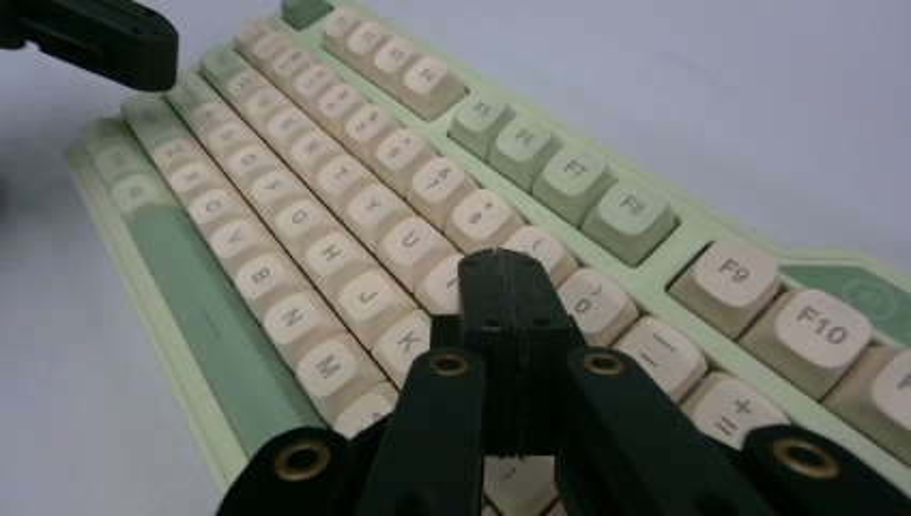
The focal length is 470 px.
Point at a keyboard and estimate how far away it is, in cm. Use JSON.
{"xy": [299, 183], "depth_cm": 15.8}
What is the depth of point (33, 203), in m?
0.21
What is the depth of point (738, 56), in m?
0.20
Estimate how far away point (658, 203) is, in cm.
11.7
